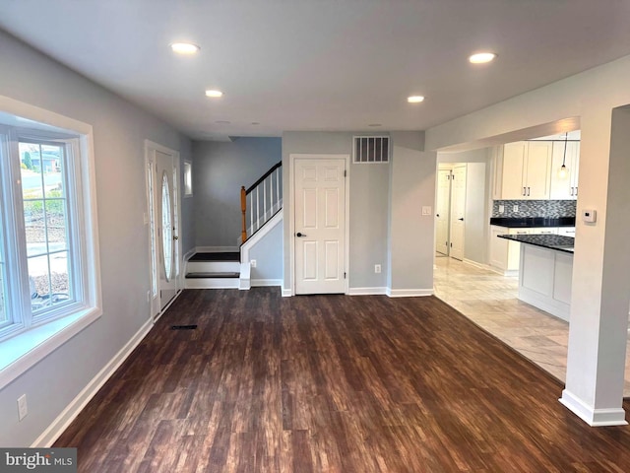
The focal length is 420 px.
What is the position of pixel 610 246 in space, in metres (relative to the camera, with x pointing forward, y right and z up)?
(2.69, 1.90, -0.07)

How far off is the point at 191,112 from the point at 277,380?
2859 mm

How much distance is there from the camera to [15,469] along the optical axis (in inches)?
85.1

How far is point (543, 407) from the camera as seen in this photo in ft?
9.94

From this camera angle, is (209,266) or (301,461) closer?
(301,461)

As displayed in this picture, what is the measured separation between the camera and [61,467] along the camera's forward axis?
234 centimetres

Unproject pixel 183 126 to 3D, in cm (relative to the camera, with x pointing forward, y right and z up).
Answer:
(563, -177, 148)

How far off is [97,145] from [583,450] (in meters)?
3.97

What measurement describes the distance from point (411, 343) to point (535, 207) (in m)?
4.92

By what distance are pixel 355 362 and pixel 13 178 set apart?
9.69 ft

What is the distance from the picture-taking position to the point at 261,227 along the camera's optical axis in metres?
6.61

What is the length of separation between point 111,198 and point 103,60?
1.29 metres

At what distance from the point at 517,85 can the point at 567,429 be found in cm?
244

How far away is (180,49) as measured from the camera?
236 centimetres

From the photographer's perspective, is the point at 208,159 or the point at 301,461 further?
the point at 208,159

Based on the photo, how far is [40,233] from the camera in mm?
2770

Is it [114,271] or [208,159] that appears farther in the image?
[208,159]

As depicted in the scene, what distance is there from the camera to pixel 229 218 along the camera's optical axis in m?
7.94

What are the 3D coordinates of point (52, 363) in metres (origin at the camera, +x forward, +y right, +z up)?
(2.60, -1.63, -0.79)

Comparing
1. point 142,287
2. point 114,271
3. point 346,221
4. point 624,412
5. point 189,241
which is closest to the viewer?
point 624,412

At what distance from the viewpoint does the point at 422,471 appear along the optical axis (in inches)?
92.1

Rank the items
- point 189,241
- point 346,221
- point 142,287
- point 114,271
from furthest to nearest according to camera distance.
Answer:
1. point 189,241
2. point 346,221
3. point 142,287
4. point 114,271

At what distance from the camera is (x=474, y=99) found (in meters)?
3.65
